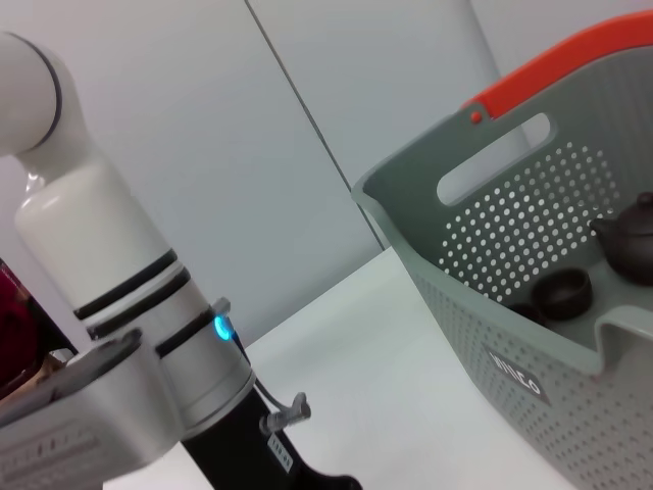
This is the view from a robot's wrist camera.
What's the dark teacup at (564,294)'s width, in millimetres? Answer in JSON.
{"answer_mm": 48}

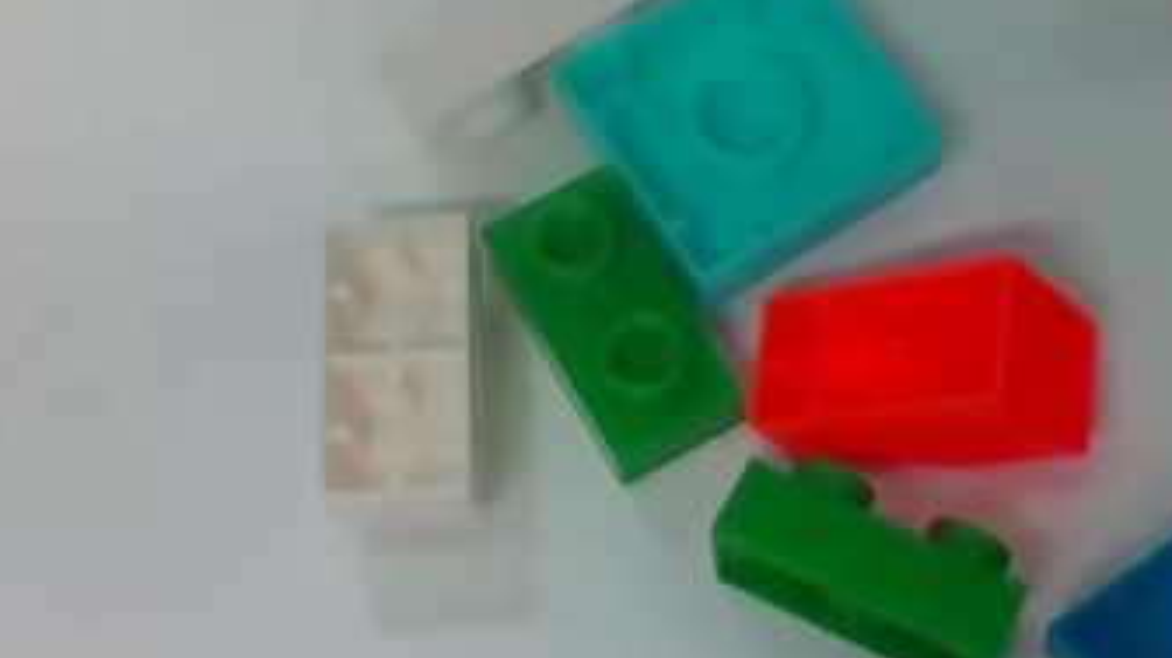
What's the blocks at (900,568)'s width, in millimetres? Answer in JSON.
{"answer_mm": 13}

